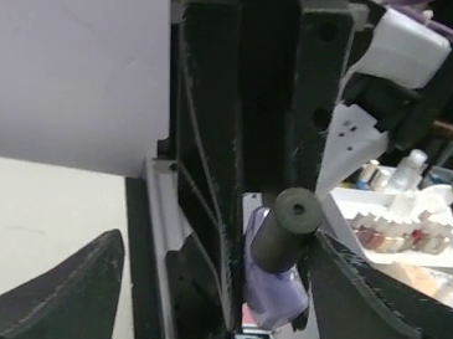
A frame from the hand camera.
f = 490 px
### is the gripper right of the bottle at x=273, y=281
no

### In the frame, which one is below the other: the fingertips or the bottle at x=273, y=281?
the bottle at x=273, y=281

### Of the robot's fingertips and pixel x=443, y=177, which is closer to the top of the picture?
pixel x=443, y=177

